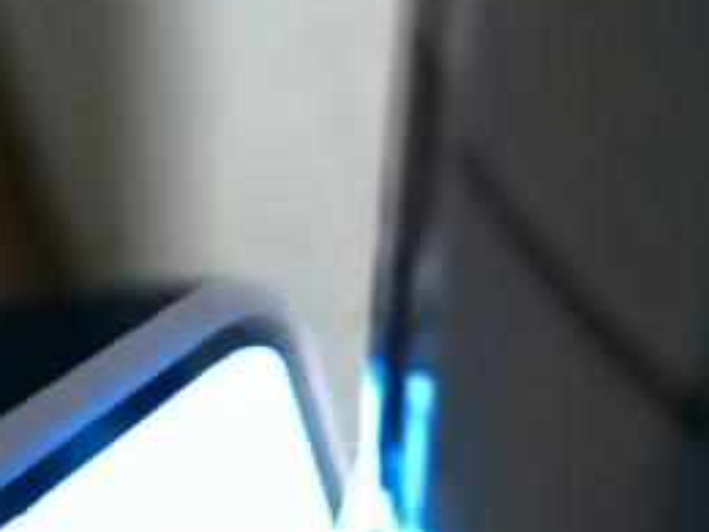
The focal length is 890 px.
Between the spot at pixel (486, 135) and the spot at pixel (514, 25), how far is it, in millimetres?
Around 26 mm, point to point.
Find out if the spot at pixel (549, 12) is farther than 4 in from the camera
yes
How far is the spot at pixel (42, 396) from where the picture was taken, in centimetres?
Approximately 15.5 cm.
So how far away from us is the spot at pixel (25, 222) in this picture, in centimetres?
Approximately 26.6 cm.
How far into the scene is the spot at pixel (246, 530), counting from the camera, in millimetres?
About 191 mm.
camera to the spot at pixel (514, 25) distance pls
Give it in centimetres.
20.6 cm or so.
